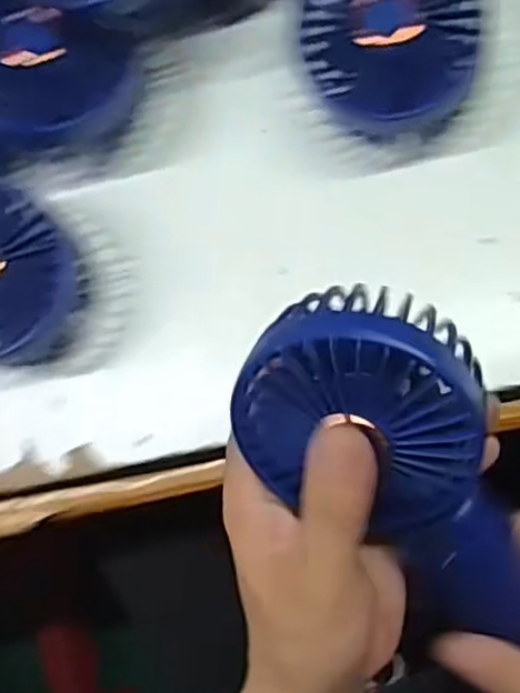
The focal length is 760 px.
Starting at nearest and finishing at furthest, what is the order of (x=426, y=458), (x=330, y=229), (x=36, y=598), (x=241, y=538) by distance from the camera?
(x=426, y=458) → (x=241, y=538) → (x=330, y=229) → (x=36, y=598)

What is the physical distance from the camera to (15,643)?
126.2cm

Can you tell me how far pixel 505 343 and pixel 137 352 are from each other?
0.188 m

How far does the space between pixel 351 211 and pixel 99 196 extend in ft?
0.433

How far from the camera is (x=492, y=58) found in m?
0.372

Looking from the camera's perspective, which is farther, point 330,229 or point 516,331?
point 330,229

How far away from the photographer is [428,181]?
382 mm

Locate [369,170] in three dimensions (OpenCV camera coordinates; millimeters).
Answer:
(57, -84, 389)

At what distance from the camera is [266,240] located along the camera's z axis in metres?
0.399

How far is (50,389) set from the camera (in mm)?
420

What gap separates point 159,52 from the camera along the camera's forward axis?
422mm

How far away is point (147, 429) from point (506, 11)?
267 mm

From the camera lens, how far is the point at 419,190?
38.3 cm

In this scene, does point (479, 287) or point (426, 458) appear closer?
point (426, 458)

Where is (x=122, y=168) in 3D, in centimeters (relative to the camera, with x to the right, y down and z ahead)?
(-6.6, -8.8, 43.1)

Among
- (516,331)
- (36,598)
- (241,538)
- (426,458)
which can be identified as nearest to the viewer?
(426,458)

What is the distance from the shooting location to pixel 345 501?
0.245 meters

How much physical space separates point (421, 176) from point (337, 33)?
0.073m

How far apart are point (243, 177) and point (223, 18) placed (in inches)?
3.25

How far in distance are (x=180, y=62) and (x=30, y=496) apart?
23.9 cm

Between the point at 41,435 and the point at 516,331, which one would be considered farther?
the point at 41,435

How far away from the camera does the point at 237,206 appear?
40.0cm

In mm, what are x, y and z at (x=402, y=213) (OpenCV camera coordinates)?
(73, -64, 384)
